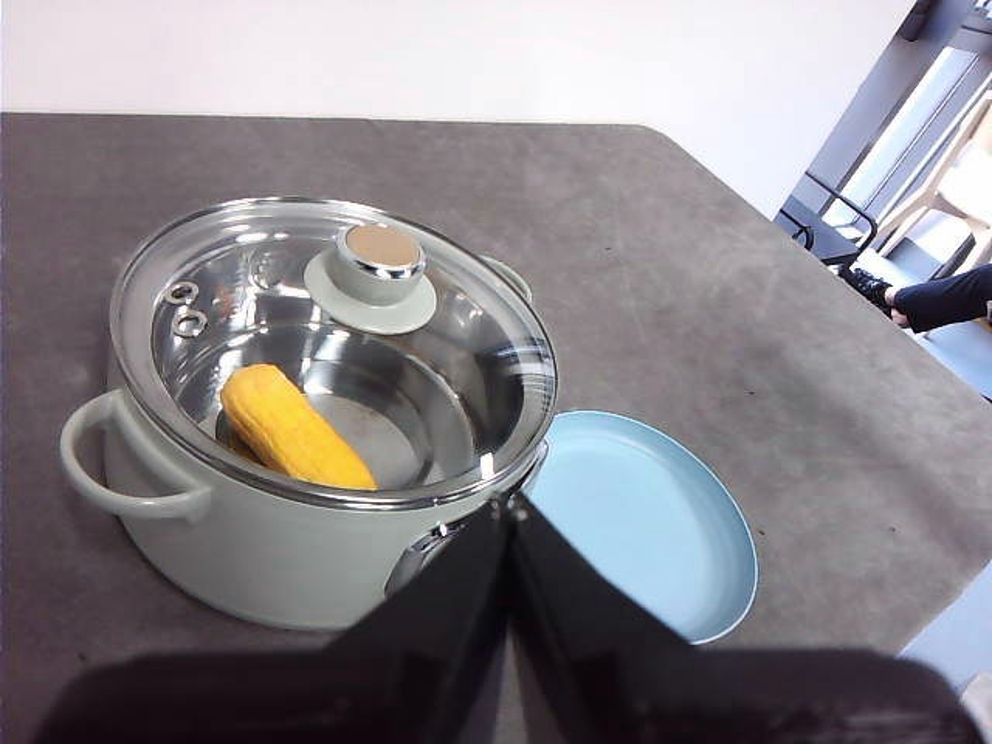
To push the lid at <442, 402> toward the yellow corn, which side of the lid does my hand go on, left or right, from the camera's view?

Right

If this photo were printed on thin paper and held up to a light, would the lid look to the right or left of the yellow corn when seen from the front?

Right

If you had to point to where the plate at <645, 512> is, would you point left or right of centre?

Right

